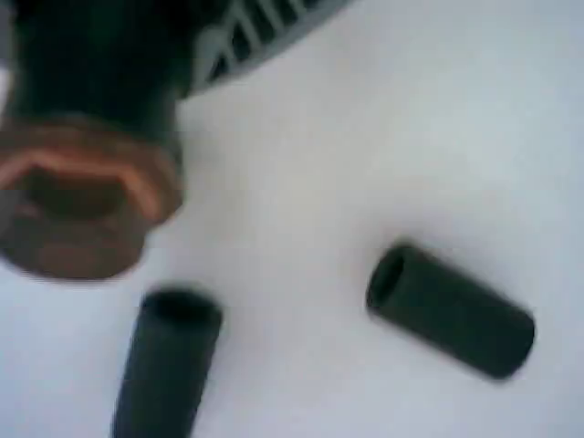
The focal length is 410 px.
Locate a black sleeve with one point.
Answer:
(169, 370)

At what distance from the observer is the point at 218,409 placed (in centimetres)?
17.6

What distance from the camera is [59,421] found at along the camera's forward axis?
17.1cm

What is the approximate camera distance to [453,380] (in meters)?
0.18
